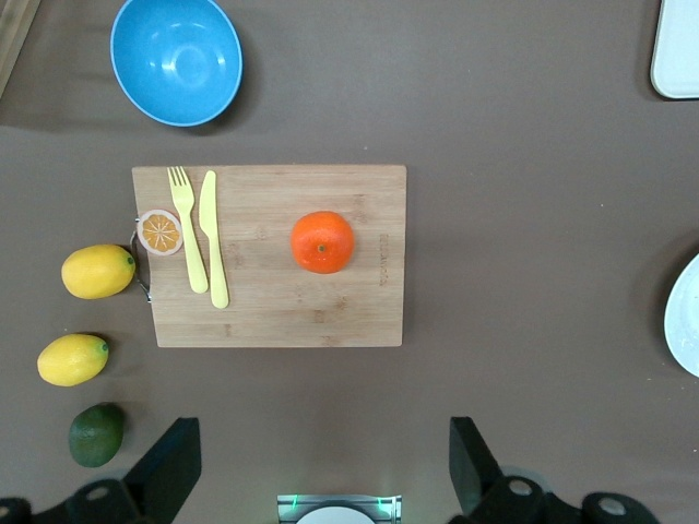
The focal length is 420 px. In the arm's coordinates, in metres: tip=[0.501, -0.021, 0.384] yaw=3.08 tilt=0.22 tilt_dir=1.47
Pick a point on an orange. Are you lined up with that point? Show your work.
Orange: at (321, 235)
Where the gripper would land: (345, 232)
Error right in the image ≈ -0.027 m
Error up in the image ≈ -0.001 m
Image right, in the arm's axes = (cos(yaw), sin(yaw)) = (cos(3.08), sin(3.08)) = (-0.998, 0.062)
Image up, in the arm's axes = (-sin(yaw), cos(yaw)) = (-0.062, -0.998)
Move = error right * image right + error up * image up = -0.027 * (-0.998, 0.062) + (-0.001) * (-0.062, -0.998) = (0.027, -0.001) m
Target = tip + move = (0.501, -0.021) + (0.027, -0.001) = (0.528, -0.022) m
Length of the move = sqrt(0.027^2 + (-0.001)^2) = 0.027 m
Lined up (within 0.02 m)? 0.027 >= 0.02, so no
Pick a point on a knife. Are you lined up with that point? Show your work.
Knife: at (208, 199)
Where the gripper would land: (345, 232)
Error right in the image ≈ -0.166 m
Error up in the image ≈ 0.035 m
Image right, in the arm's axes = (cos(yaw), sin(yaw)) = (cos(3.08), sin(3.08)) = (-0.998, 0.062)
Image up, in the arm's axes = (-sin(yaw), cos(yaw)) = (-0.062, -0.998)
Move = error right * image right + error up * image up = -0.166 * (-0.998, 0.062) + 0.035 * (-0.062, -0.998) = (0.163, -0.045) m
Target = tip + move = (0.501, -0.021) + (0.163, -0.045) = (0.664, -0.066) m
Length of the move = sqrt(0.163^2 + (-0.045)^2) = 0.169 m
Lined up (within 0.02 m)? 0.169 >= 0.02, so no
